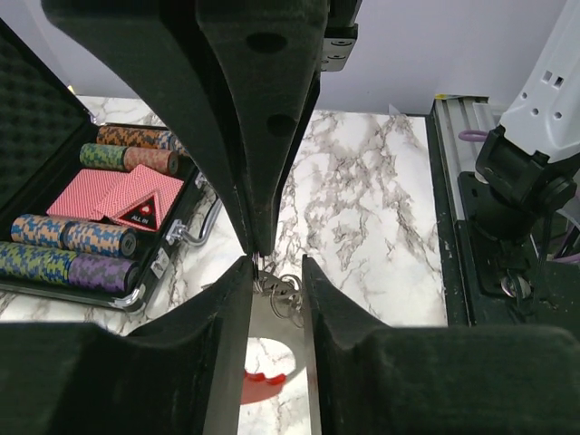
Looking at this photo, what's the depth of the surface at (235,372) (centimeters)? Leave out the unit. 10.5
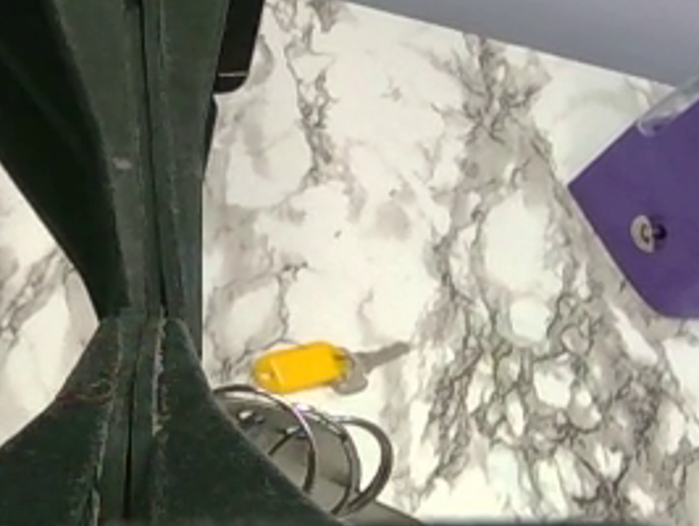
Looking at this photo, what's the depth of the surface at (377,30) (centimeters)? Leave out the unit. 71.8
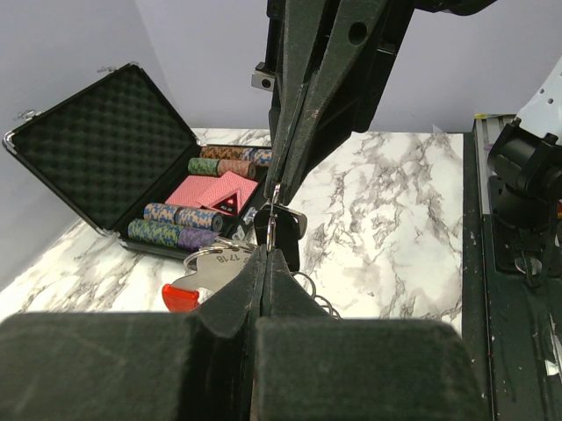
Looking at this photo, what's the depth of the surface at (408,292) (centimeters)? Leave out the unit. 44.3
